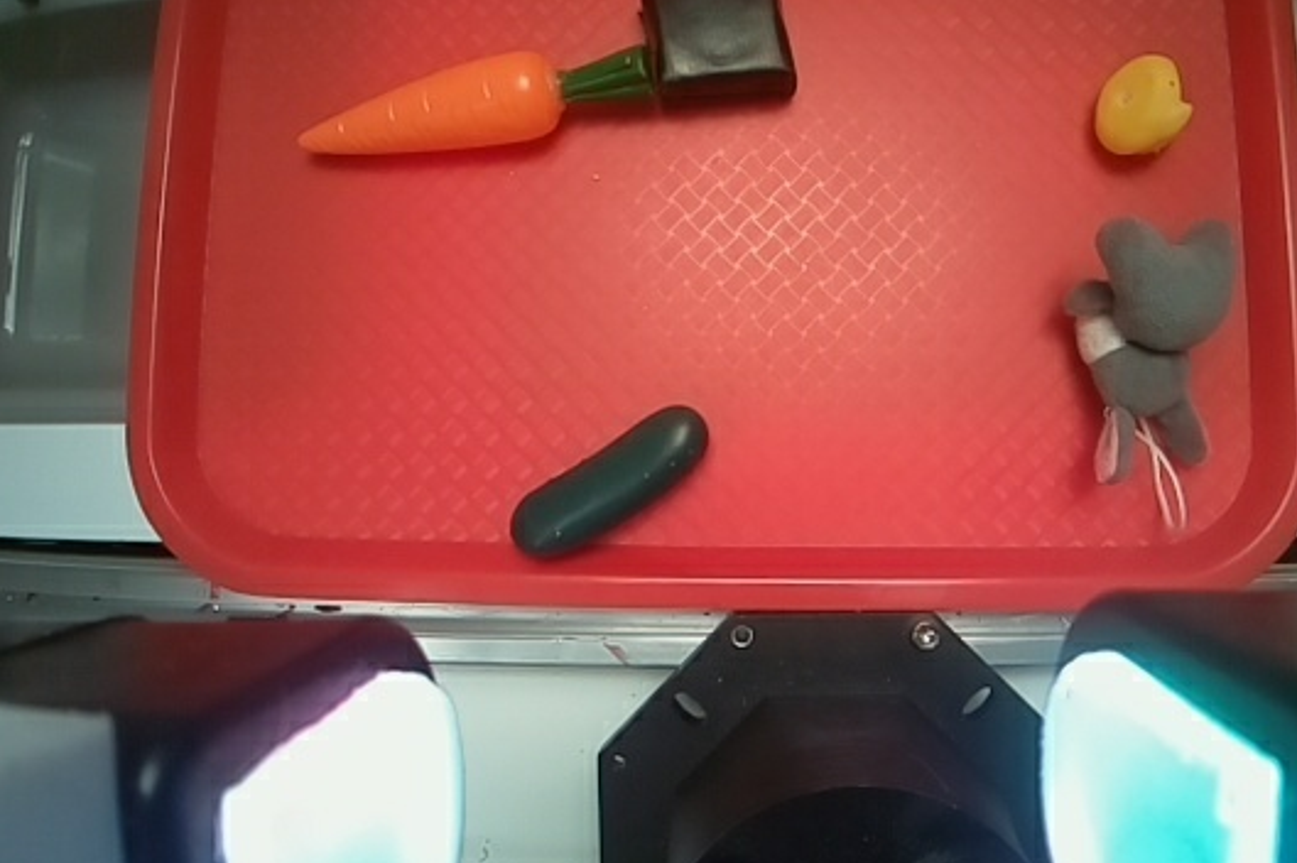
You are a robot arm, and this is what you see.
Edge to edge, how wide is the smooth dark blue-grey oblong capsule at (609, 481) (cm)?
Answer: Roughly 2.4 cm
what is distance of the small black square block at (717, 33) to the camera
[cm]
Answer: Roughly 28.8 cm
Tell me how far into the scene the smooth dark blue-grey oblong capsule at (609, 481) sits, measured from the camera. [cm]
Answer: Roughly 27.6 cm
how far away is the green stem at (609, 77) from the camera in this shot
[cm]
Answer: Roughly 29.2 cm
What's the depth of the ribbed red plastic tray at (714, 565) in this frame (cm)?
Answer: Roughly 28.3 cm
